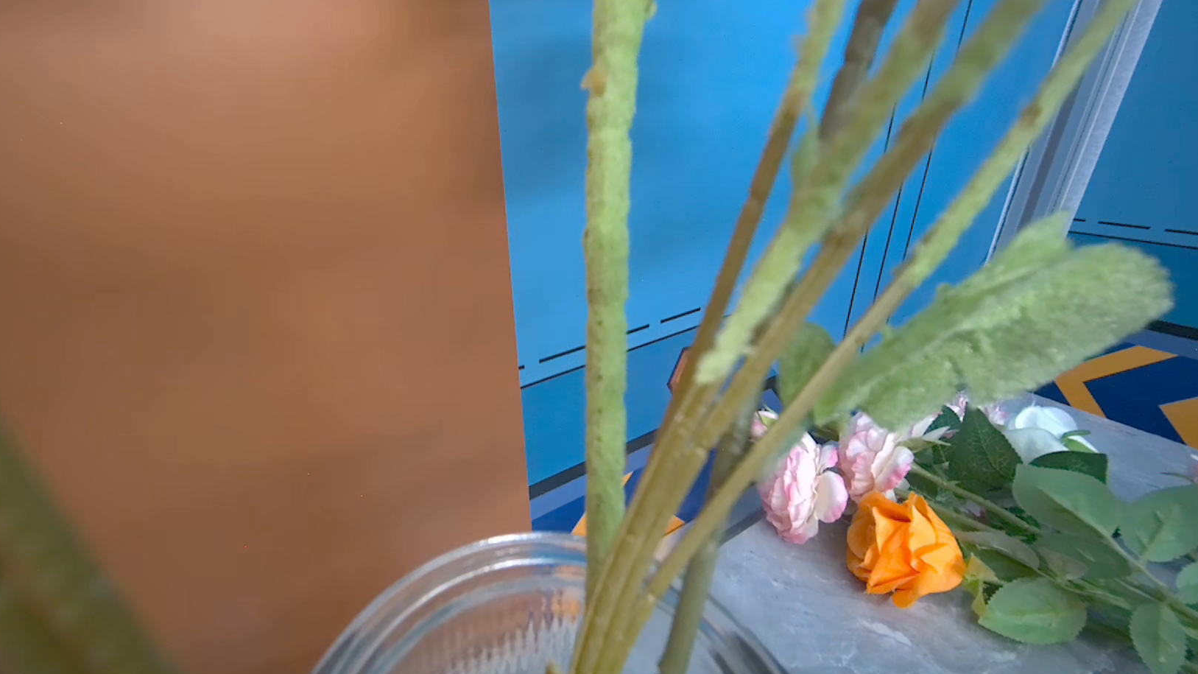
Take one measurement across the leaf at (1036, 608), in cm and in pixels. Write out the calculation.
Real size ≈ 3.7 cm
Edges: (1023, 642), (1048, 579)
Size in pixels = sqrt((1048 - 1023)^2 + (642 - 579)^2) = 68 px
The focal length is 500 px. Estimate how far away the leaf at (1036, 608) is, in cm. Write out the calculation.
Distance = focal length * real size / size in pixels = 500 * 3.7 / 68 = 27.2 cm
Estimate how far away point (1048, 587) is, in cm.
28.4
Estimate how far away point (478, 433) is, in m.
0.269
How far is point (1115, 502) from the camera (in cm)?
25.3
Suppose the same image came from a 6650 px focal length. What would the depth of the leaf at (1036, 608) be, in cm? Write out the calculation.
Distance = focal length * real size / size in pixels = 6650 * 3.7 / 68 = 361.8 cm
